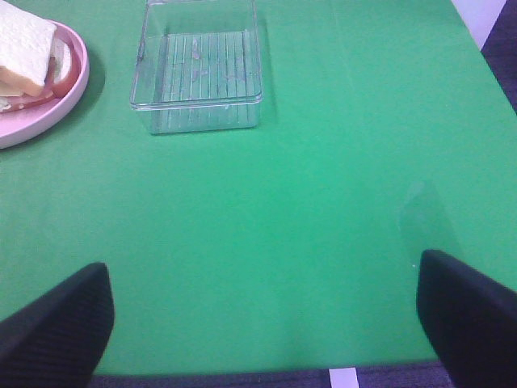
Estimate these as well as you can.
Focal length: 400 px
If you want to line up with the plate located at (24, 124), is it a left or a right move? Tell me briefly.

Left.

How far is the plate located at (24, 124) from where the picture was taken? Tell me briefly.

Roughly 40.9cm.

